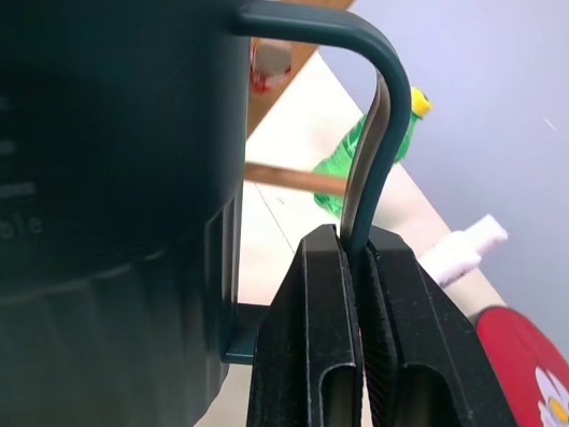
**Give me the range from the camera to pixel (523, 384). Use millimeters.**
roughly 345 millimeters

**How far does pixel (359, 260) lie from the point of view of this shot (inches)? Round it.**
roughly 3 inches

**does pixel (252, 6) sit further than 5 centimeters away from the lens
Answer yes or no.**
yes

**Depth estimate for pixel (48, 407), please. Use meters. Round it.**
roughly 0.07 meters

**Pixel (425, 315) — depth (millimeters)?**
roughly 64 millimeters

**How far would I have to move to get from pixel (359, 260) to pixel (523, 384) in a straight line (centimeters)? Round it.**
roughly 35 centimeters

